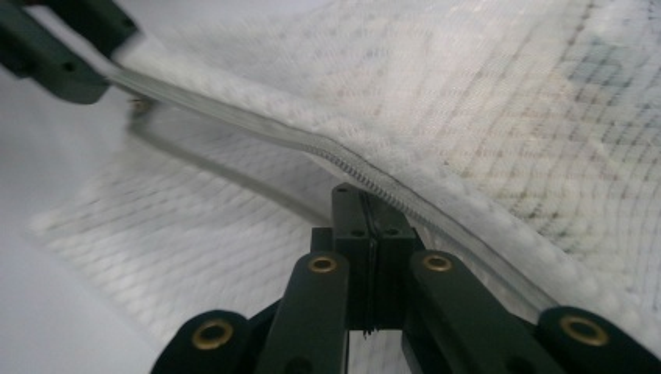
> Camera distance of pixel <385, 321>? [cm]
8.0
> Straight-line distance, pixel <399, 276> to pixel <519, 195>? [cm]
11.9
> Estimate how far from the lens pixel <259, 97> is. [cm]
12.4
> What distance separates pixel <401, 248> from the camera? [cm]
7.8
> Which one is more distant from the lens: pixel <364, 150> or pixel <399, 276>?
pixel <364, 150>
> Give the depth of pixel <519, 195> relative to the camera. [cm]
16.7
